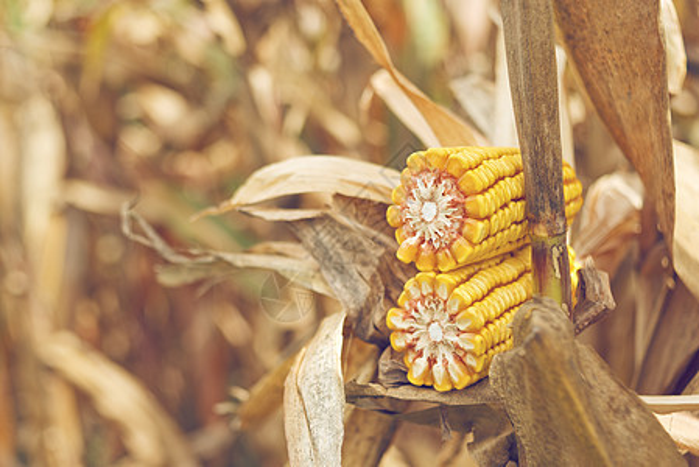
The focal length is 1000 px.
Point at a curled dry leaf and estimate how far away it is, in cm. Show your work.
Pixel: (218, 259)
Edge pixels: (123, 232), (326, 282)
Size in pixels = sqrt((326 - 123)^2 + (282 - 232)^2) = 209 px
Actual size ≈ 8.5 cm
Distance = focal length * actual size / size in pixels = 1000 * 8.5 / 209 = 40.7 cm
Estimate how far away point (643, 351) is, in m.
0.40
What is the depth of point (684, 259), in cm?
36.1
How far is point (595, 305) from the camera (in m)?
0.33
